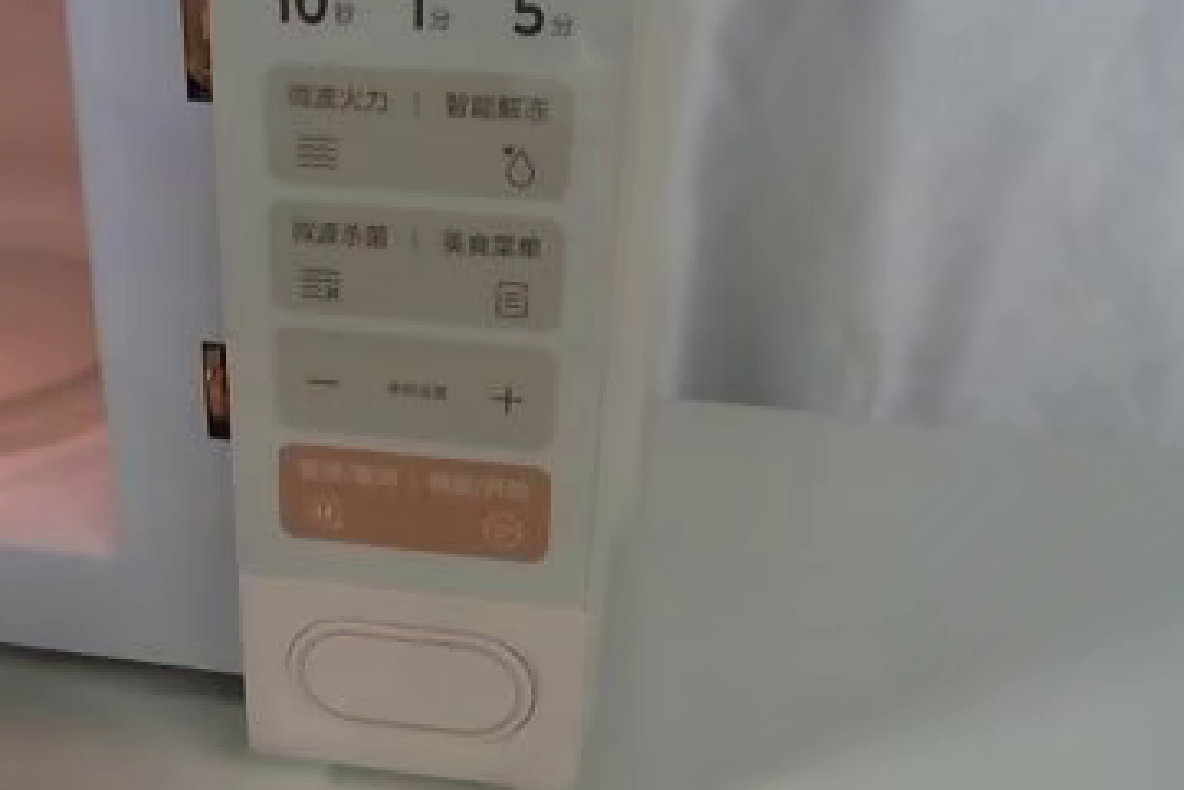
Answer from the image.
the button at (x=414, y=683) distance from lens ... 0.297 m
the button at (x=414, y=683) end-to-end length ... 0.056 m
